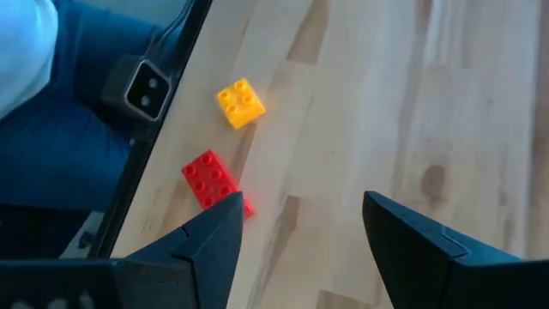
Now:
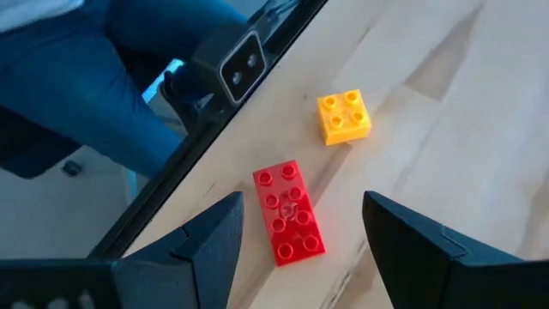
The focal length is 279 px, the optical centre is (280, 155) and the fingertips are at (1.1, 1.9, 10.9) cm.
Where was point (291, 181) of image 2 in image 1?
[211, 166]
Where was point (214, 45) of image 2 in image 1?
[114, 81]
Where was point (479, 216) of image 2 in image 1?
[360, 157]
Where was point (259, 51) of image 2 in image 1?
[156, 74]
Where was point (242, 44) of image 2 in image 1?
[137, 73]
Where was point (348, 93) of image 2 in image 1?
[237, 83]
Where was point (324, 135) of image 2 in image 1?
[230, 122]
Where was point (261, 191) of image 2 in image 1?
[190, 181]
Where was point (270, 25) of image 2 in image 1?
[161, 49]
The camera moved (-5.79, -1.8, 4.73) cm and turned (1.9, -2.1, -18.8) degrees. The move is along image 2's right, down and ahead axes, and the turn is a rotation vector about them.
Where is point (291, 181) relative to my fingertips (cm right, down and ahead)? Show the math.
In image 1: (211, 166)
Lens distortion: small
With the camera's turn undone = (211, 166) rotated by (-1.9, 2.1, 18.8) degrees = (220, 154)
Disparity in x = 220 - 291 = -71 px
Pixels from centre = 220 - 280 = -60 px
Depth = (focal length * move right - pixels from centre * move ahead) / disparity = (279 * (-5.79) - (-60) * 4.73) / (-71) = (-1615.41 - (-283.8)) / (-71) = -1331.61 / (-71) = 18.8 cm
Right of the camera = (x - centre x) * depth / focal length = (291 - 280) * 18.8 / 279 = 0.7 cm
Down from the camera = (y - centre y) * depth / focal length = (181 - 155) * 18.8 / 279 = 1.8 cm
Offset = (right, down, depth) - fingertips = (0.7, 1.8, 18.8) - (1.1, 1.9, 10.9) = (-0.4, -0.1, 7.9) cm
Would closing now pinch that exact spot? no
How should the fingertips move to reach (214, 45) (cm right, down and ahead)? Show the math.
In image 1: (114, 81)
Lens distortion: small
With the camera's turn undone = (114, 81) rotated by (-1.9, 2.1, 18.8) degrees = (159, 46)
Disparity in x = 159 - 214 = -55 px
Pixels from centre = 159 - 280 = -121 px
Depth = (focal length * move right - pixels from centre * move ahead) / disparity = (279 * (-5.79) - (-121) * 4.73) / (-55) = (-1615.41 - (-572.33)) / (-55) = -1043.08 / (-55) = 19.0 cm
Right of the camera = (x - centre x) * depth / focal length = (214 - 280) * 19.0 / 279 = -4.5 cm
Down from the camera = (y - centre y) * depth / focal length = (45 - 155) * 19.0 / 279 = -7.5 cm
Offset = (right, down, depth) - fingertips = (-4.5, -7.5, 19.0) - (1.1, 1.9, 10.9) = (-5.6, -9.4, 8.1) cm
Would closing now pinch that exact spot? no
